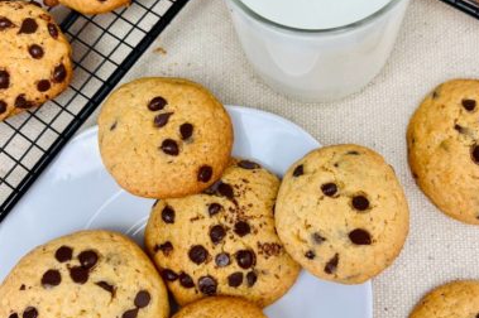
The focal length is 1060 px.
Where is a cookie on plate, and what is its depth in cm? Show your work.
Location: (223, 240)
Edge pixels: (148, 251), (276, 231)
Size in pixels = √((276 - 148)² + (251 - 231)²) = 130 px
Real size ≈ 5.2 cm
Depth = focal length · real size / size in pixels = 1060 · 5.2 / 130 = 42.4 cm
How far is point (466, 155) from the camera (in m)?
0.43
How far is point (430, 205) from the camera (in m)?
0.46
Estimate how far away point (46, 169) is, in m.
0.44
